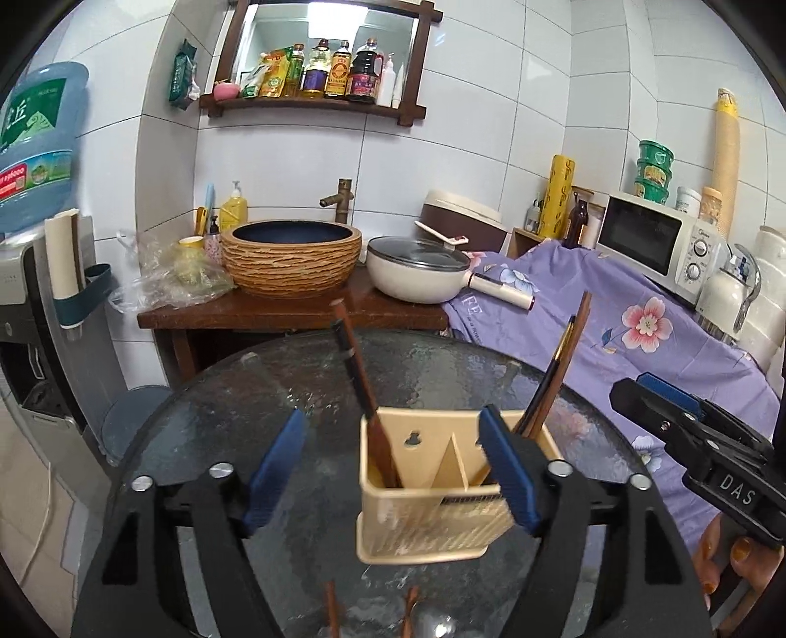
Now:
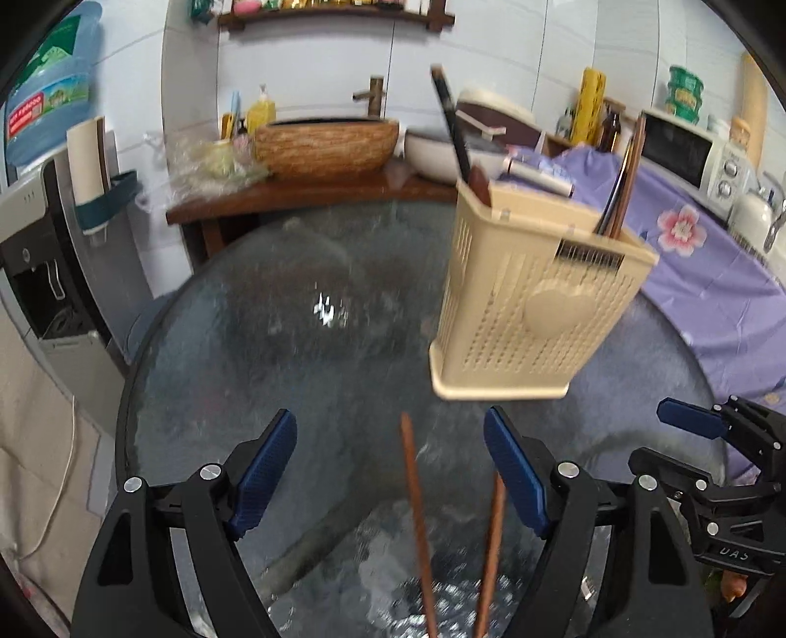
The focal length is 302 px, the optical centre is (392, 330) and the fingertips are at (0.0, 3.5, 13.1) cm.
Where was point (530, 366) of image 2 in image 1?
[441, 546]
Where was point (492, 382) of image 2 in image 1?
[409, 554]
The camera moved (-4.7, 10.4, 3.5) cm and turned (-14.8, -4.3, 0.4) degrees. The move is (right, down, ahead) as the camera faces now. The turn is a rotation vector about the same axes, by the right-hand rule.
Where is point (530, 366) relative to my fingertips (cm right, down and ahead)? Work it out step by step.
Match in image 1: (441, 546)
Lens distortion: too large to triangulate
Depth by eye ≈ 22.0 cm
Right of the camera ≈ 11.0 cm
Down from the camera ≈ 2.9 cm
From the fingertips = (right, down, depth) − fingertips = (11.0, 2.9, 22.0) − (0.0, 3.5, 13.1) = (11.0, -0.6, 8.9) cm
Is that point where the fingertips would close? no
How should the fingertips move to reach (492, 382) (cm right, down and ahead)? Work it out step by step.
Match in image 1: (409, 554)
Lens distortion: too large to triangulate
Depth by eye ≈ 23.4 cm
Right of the camera ≈ 8.2 cm
Down from the camera ≈ 4.3 cm
From the fingertips = (right, down, depth) − fingertips = (8.2, 4.3, 23.4) − (0.0, 3.5, 13.1) = (8.2, 0.8, 10.3) cm
Is that point where the fingertips would close? no
